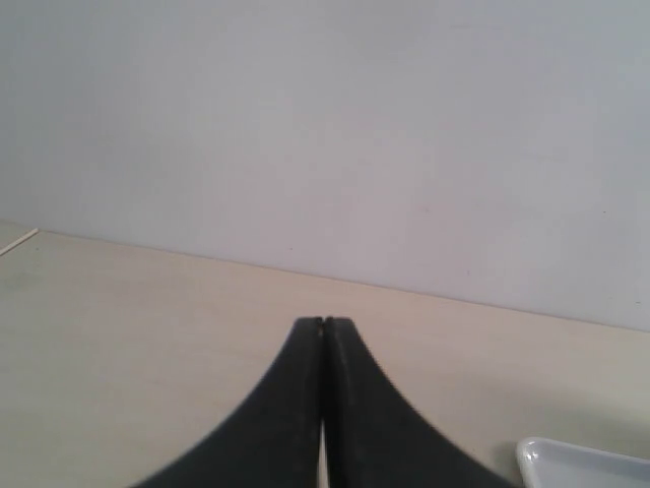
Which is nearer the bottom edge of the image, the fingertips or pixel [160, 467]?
Pixel [160, 467] is nearer the bottom of the image than the fingertips.

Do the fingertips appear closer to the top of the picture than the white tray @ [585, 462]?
Yes.

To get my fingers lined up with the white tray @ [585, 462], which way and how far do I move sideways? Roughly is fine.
For the white tray @ [585, 462]: 9 in right.

